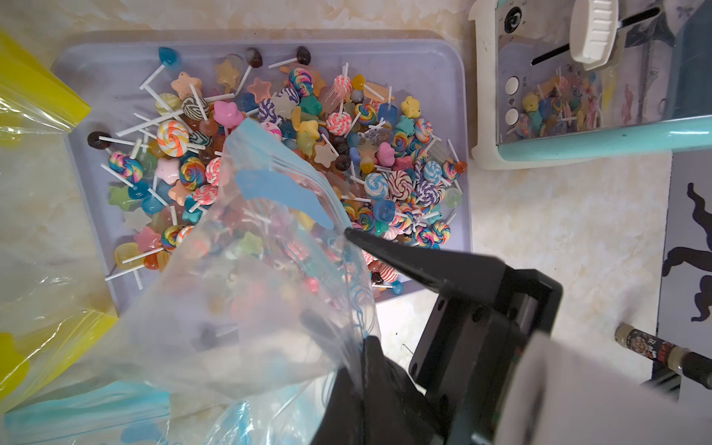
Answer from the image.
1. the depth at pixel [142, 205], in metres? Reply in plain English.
Relative to the camera, pixel [142, 205] sits at a depth of 0.223 m.
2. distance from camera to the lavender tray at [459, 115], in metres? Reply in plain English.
The distance between the lens and the lavender tray at [459, 115] is 0.296 m.
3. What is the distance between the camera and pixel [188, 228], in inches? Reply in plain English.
In this image, the depth of pixel [188, 228] is roughly 8.7 in.
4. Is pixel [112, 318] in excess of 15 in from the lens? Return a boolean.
false
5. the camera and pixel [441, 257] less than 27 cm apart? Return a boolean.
true
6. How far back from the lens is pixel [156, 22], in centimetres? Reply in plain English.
In this image, the depth of pixel [156, 22] is roughly 21.3 cm.
